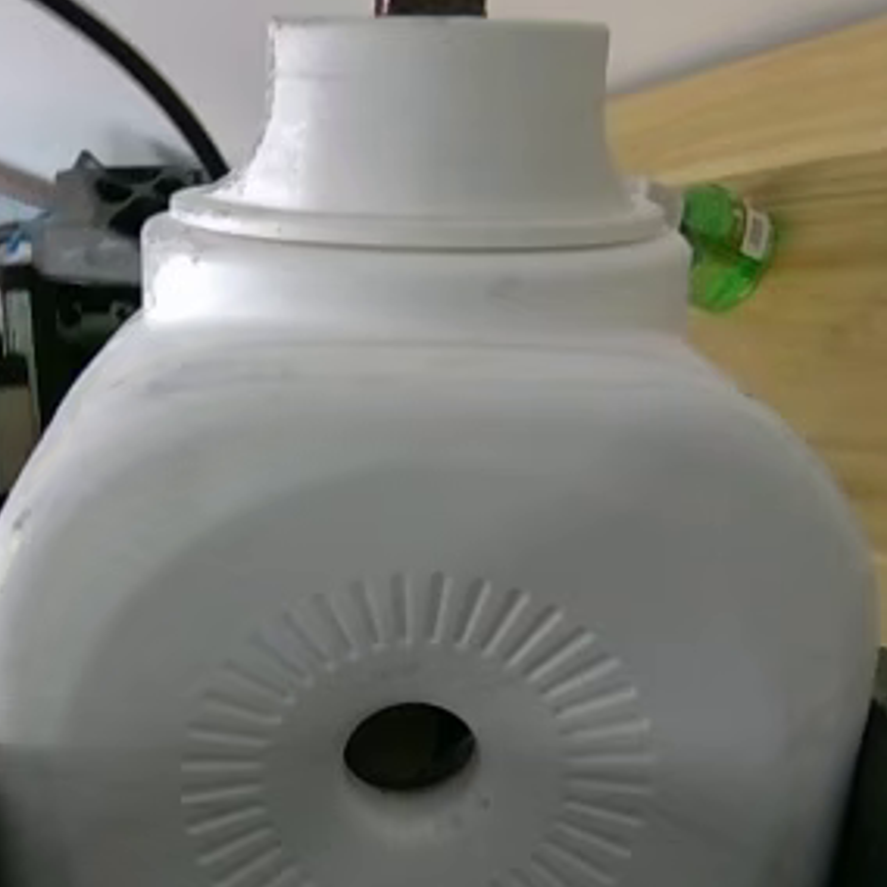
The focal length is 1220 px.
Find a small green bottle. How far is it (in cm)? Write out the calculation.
Pixel: (729, 232)
Endpoints: (701, 185), (747, 299)
Span in pixels = √((747 - 701)² + (299 - 185)²) = 123 px
True span ≈ 4.7 cm
Distance = focal length · true span / span in pixels = 1220 · 4.7 / 123 = 46.6 cm
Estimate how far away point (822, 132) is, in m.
0.449
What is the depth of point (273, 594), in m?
0.071
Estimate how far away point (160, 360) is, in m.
0.075
